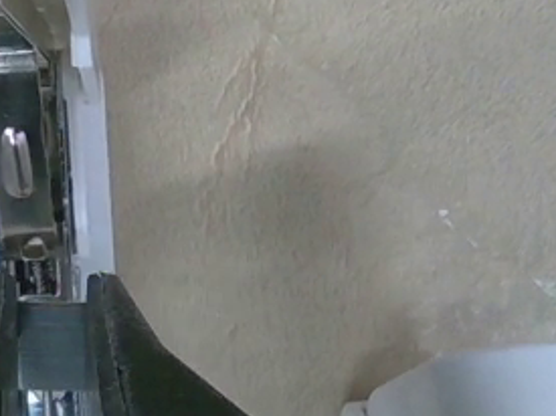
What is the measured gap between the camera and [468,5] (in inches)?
7.79

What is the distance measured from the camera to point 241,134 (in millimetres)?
194

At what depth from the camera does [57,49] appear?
13.9 centimetres

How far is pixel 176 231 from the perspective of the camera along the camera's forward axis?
195 mm

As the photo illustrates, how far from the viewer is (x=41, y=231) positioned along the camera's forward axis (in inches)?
6.06

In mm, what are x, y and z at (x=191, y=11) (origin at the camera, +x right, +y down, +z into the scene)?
(-19, -42, 188)

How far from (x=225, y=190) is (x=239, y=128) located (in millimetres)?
14

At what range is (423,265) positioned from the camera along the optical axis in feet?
0.675

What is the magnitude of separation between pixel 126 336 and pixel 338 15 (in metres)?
0.104

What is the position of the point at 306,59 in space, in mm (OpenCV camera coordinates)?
(5, -32, 194)

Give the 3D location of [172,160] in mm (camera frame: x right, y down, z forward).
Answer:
(-23, -10, 192)

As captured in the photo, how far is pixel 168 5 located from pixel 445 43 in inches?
2.32

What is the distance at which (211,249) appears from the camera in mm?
197

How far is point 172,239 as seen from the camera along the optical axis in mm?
195

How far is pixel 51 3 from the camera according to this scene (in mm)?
125
